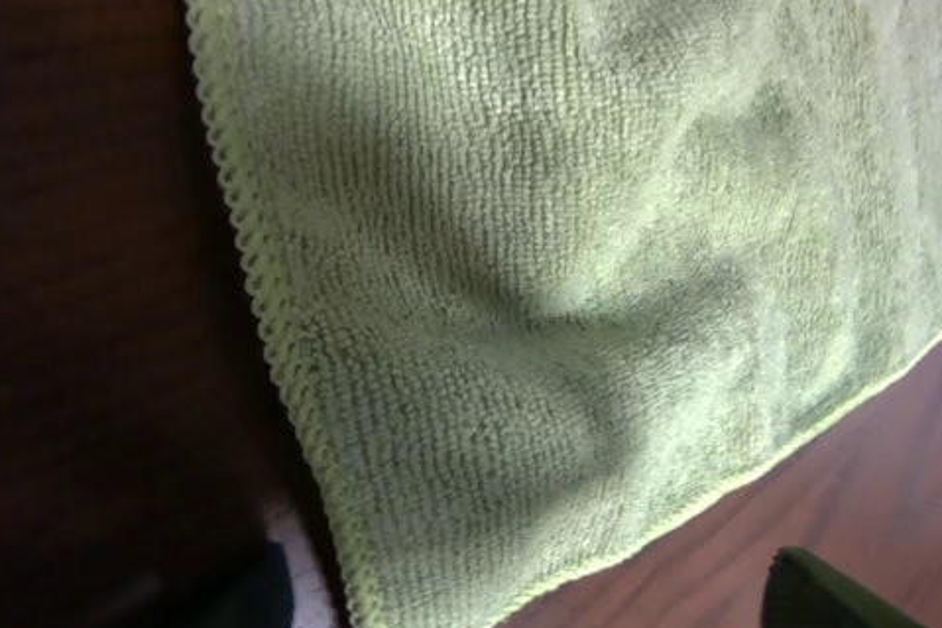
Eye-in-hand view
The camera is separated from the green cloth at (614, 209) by 12.7 cm.
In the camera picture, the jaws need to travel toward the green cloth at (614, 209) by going up.
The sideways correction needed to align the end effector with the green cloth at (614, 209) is 1.9 cm to the right.
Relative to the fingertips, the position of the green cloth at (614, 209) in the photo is higher.
